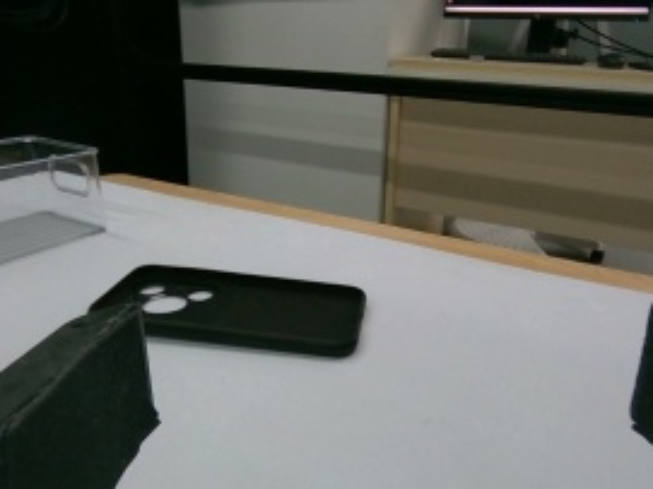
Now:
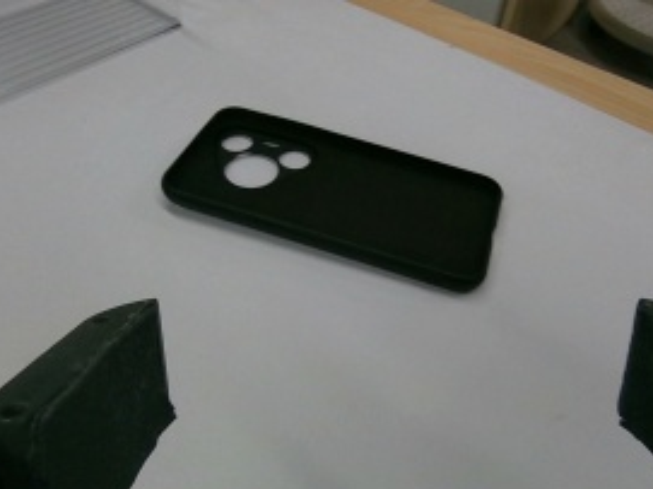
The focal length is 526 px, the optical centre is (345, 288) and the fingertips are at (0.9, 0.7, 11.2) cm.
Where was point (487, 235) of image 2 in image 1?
[356, 320]
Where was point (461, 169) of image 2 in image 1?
[331, 284]
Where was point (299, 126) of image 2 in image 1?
[202, 272]
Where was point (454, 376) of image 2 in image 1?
[340, 408]
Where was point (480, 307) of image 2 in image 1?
[356, 365]
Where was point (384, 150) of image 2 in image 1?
[270, 279]
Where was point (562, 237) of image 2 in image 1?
[417, 319]
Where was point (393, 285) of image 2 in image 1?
[285, 358]
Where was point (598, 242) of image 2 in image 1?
[446, 319]
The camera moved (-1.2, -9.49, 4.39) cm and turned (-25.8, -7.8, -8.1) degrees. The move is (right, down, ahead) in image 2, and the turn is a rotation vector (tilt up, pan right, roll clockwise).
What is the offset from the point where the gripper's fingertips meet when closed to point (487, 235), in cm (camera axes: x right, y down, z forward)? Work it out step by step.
Same point in image 1: (356, 320)
Lens distortion: small
Corrected for the turn = (356, 320) rotated by (25.8, 7.8, 8.1) degrees = (446, 78)
Parallax in y = 78 − 235 = -157 px
Pixels from centre = 78 − 288 = -210 px
Depth = (focal length × move down − pixels from centre × move ahead) ÷ parallax = (526 × (-9.49) − (-210) × 4.39) ÷ (-157) = (-4991.74 − (-921.9)) ÷ (-157) = -4069.84 ÷ (-157) = 25.9 cm
Right of the camera = (x − centre x) × depth ÷ focal length = (487 − 345) × 25.9 ÷ 526 = 7.0 cm
Down from the camera = (y − centre y) × depth ÷ focal length = (235 − 288) × 25.9 ÷ 526 = -2.6 cm
From the fingertips = (right, down, depth) − fingertips = (7.0, -2.6, 25.9) − (0.9, 0.7, 11.2) = (6.1, -3.3, 14.7) cm
Between the fingers? no
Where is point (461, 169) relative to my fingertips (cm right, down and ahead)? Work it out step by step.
Same point in image 1: (331, 284)
Lens distortion: small
Corrected for the turn = (331, 284) rotated by (25.8, 7.8, 8.1) degrees = (426, 32)
Parallax in y = 32 − 169 = -137 px
Pixels from centre = 32 − 288 = -256 px
Depth = (focal length × move down − pixels from centre × move ahead) ÷ parallax = (526 × (-9.49) − (-256) × 4.39) ÷ (-137) = (-4991.74 − (-1123.84)) ÷ (-137) = -3867.9 ÷ (-137) = 28.2 cm
Right of the camera = (x − centre x) × depth ÷ focal length = (461 − 345) × 28.2 ÷ 526 = 6.2 cm
Down from the camera = (y − centre y) × depth ÷ focal length = (169 − 288) × 28.2 ÷ 526 = -6.4 cm
From the fingertips = (right, down, depth) − fingertips = (6.2, -6.4, 28.2) − (0.9, 0.7, 11.2) = (5.3, -7.1, 17.0) cm
Between the fingers? no
